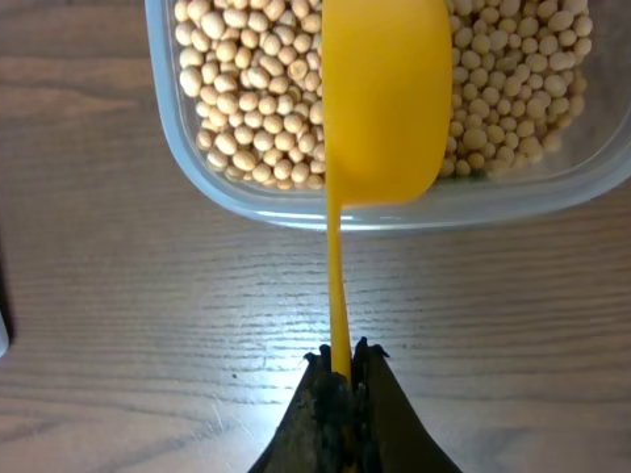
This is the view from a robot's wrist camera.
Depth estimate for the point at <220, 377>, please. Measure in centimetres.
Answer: 24.2 cm from the camera.
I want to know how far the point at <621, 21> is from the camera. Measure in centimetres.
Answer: Roughly 12.9 cm.
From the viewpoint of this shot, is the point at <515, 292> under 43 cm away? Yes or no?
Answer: yes
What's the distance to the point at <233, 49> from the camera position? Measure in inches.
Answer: Approximately 5.4 in.
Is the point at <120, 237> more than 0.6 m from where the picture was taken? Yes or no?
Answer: no
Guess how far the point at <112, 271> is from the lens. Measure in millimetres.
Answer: Looks like 241 mm.
